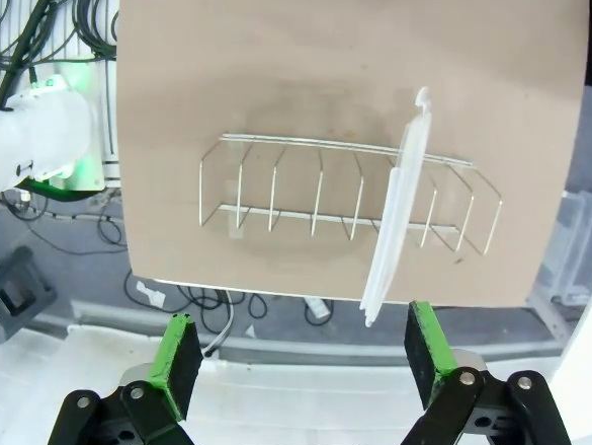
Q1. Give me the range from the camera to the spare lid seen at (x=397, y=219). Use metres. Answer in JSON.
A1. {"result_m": 0.272}

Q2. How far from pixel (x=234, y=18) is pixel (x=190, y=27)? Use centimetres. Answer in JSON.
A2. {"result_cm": 5.1}

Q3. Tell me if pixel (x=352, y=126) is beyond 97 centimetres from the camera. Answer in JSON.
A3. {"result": false}

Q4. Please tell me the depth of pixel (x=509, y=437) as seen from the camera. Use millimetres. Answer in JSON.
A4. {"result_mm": 80}

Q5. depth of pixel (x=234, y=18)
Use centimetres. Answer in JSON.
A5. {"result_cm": 36.1}

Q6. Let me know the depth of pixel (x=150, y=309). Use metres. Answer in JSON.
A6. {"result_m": 1.589}

